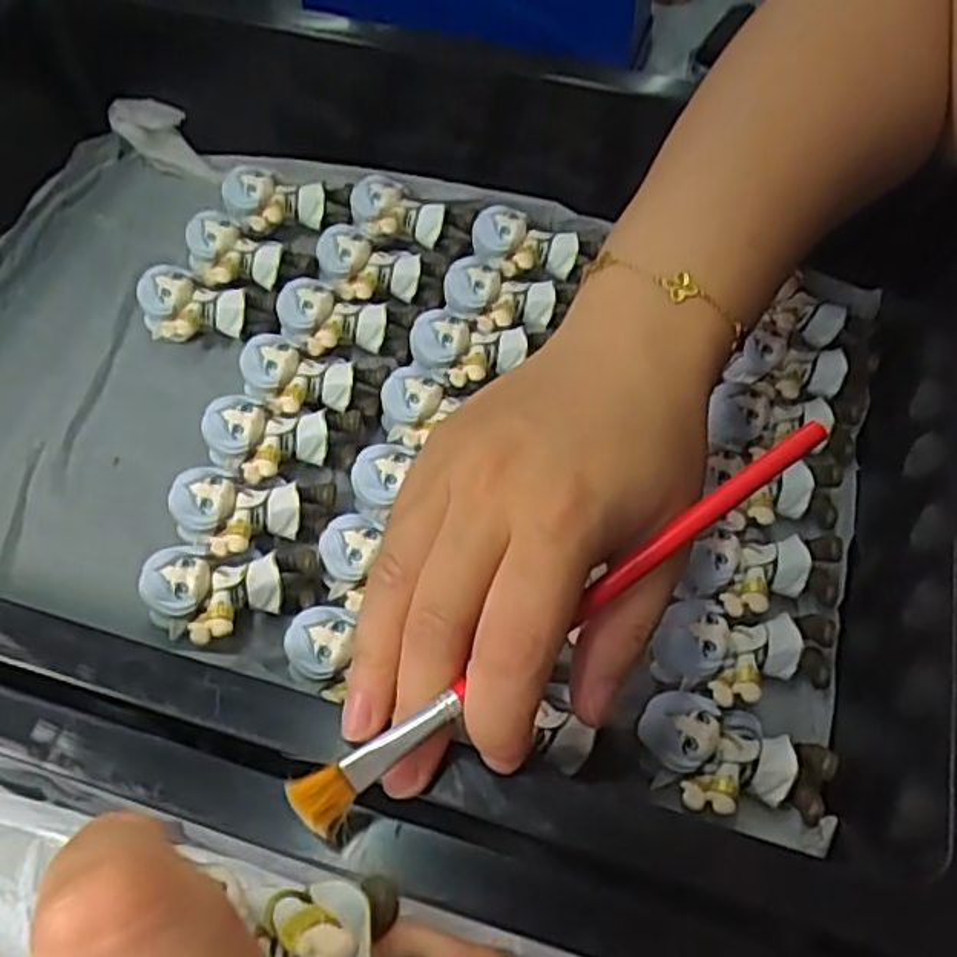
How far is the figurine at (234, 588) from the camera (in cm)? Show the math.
Edges: (139, 596), (323, 595)
True size across the view ≈ 6.9 cm
Size in the image = √((323 - 139)² + (596 - 595)²) = 184 px
Focal length ≈ 870 px
Distance = focal length × true size / size in the image = 870 × 6.9 / 184 = 32.6 cm
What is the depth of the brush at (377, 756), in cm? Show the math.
Edges: (305, 827), (812, 421)
True size across the view ≈ 16.2 cm
Size in the image = √((812 - 305)² + (827 - 421)²) = 650 px
Distance = focal length × true size / size in the image = 870 × 16.2 / 650 = 21.7 cm
